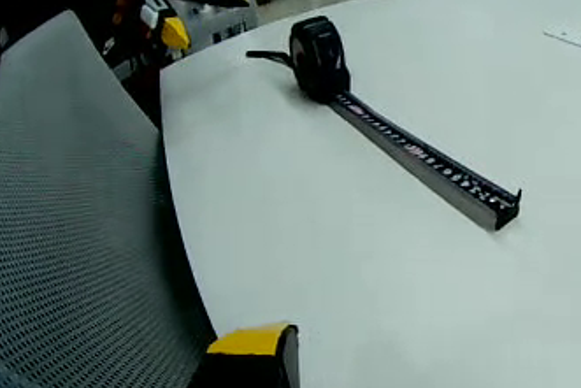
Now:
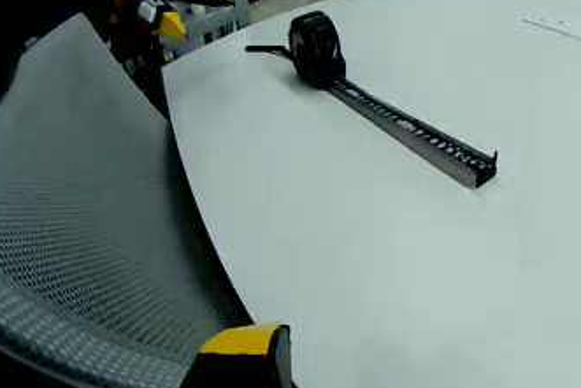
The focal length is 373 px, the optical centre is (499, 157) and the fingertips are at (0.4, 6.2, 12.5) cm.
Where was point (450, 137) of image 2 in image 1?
[466, 169]
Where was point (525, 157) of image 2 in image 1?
[546, 184]
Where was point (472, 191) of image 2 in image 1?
[490, 233]
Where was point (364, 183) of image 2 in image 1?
[365, 217]
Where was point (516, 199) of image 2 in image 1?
[537, 238]
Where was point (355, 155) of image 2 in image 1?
[356, 183]
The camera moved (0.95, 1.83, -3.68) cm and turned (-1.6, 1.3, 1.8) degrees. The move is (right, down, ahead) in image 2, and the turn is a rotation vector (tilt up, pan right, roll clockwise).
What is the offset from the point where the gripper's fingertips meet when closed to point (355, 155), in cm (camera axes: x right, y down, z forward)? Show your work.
In image 1: (356, 183)
Lens distortion: too large to triangulate
Depth by eye ≈ 32.5 cm
Right of the camera ≈ -13.3 cm
Down from the camera ≈ -0.2 cm
Offset = (right, down, depth) - fingertips = (-13.3, -0.2, 32.5) - (0.4, 6.2, 12.5) = (-13.7, -6.4, 20.0) cm
If I closed now, would that point be between the fingertips? no
